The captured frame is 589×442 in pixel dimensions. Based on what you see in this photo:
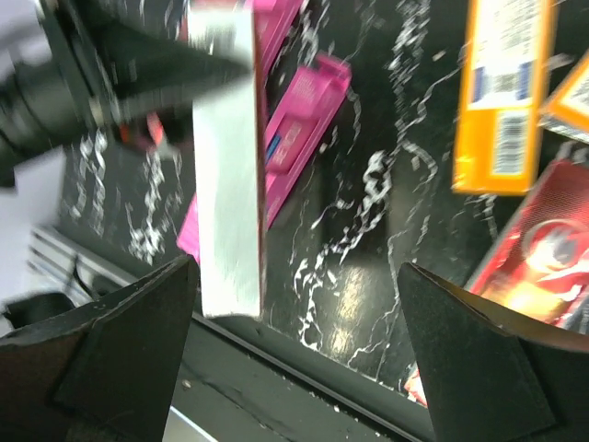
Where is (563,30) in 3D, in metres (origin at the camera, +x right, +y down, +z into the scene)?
(0.188, -0.138, 0.253)

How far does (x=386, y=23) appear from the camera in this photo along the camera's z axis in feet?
1.047

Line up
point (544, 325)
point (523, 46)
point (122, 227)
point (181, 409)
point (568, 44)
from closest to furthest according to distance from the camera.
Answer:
1. point (544, 325)
2. point (523, 46)
3. point (568, 44)
4. point (181, 409)
5. point (122, 227)

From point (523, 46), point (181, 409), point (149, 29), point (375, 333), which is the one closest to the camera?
point (149, 29)

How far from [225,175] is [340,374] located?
0.767ft

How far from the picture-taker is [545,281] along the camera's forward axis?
0.749 feet

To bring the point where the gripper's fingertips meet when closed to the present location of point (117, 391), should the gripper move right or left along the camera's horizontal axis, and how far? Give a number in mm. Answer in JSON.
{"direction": "left", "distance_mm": 43}

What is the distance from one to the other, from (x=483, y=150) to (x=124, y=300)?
0.240 meters

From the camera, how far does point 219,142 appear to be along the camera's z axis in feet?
0.740

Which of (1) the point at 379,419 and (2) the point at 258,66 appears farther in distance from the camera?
(1) the point at 379,419

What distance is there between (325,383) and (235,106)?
0.920ft

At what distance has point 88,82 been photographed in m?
0.206

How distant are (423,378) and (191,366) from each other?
15.43 inches

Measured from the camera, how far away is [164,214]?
0.473 m

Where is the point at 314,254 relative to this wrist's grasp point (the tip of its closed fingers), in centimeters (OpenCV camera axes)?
(1.8, 1.0, 21.2)

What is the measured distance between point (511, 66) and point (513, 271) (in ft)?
0.444

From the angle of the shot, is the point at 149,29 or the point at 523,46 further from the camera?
the point at 523,46

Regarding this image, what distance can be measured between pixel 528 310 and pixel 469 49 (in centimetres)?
18.2

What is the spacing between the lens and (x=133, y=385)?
0.096m

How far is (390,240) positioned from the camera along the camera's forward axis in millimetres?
321

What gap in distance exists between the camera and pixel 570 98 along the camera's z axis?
0.723 feet

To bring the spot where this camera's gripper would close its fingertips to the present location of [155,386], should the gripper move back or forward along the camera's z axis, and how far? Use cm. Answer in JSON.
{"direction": "back", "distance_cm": 3.9}

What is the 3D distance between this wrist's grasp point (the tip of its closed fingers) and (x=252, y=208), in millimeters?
90

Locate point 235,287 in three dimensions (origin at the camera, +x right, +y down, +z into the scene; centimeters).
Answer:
(-4.0, 4.0, 23.1)

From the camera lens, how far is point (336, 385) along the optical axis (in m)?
0.357

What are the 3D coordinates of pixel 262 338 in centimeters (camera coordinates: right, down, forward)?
(-3.9, 12.6, 39.9)
